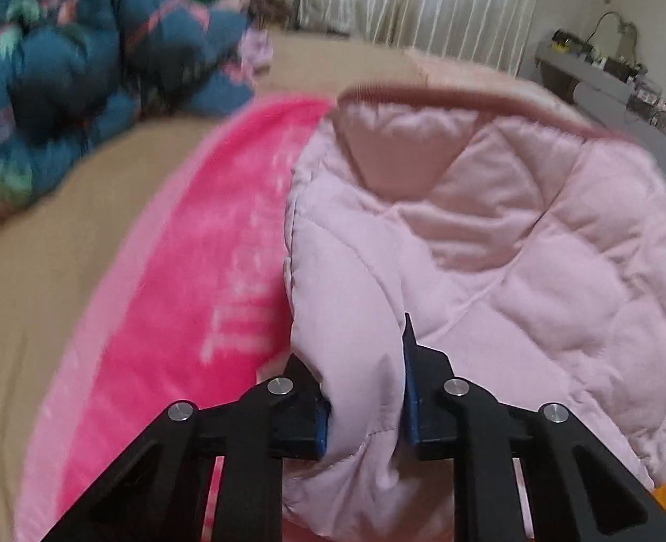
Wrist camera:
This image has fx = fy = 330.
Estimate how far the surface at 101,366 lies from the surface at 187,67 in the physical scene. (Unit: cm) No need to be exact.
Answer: 51 cm
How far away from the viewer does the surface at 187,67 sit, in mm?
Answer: 457 mm
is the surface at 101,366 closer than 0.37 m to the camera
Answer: Yes
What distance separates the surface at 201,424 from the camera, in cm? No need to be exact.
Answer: 7 cm
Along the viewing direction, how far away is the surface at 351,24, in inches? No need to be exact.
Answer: 77 in
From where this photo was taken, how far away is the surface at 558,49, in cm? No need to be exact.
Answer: 168 cm
